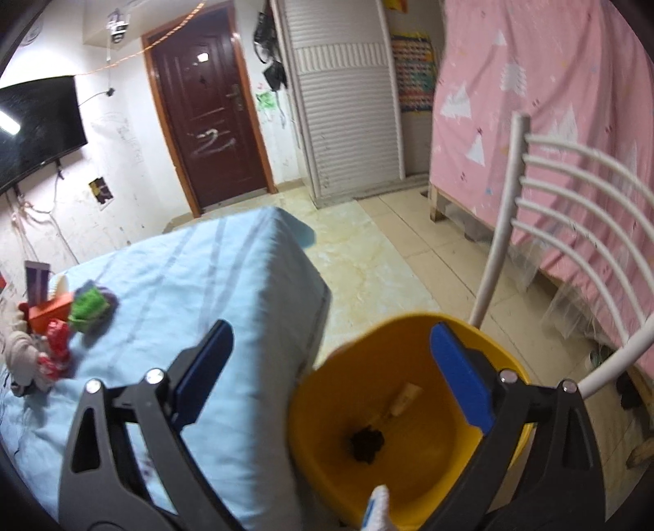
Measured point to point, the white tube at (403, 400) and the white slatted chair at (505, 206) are 36 centimetres apart.
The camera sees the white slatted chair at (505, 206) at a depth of 33 centimetres.
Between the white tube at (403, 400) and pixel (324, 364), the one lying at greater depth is the white tube at (403, 400).
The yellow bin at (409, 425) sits 34 centimetres from the camera.
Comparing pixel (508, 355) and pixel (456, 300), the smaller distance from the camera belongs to pixel (508, 355).
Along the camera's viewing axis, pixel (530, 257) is 81 centimetres out.
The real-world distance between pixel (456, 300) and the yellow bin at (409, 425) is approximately 85 centimetres.
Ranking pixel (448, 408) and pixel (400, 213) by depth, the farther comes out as pixel (400, 213).
